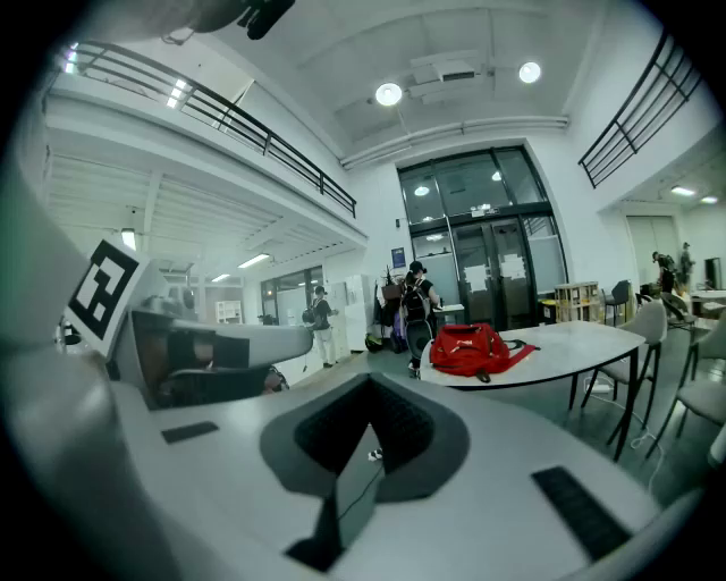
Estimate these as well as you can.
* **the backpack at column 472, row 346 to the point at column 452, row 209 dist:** 3.78 meters
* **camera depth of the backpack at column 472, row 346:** 0.70 meters
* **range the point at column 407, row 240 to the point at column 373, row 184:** 1.73 meters
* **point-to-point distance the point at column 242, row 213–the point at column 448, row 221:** 3.95 meters
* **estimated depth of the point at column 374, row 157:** 3.58 meters
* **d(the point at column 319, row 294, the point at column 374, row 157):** 3.55 meters
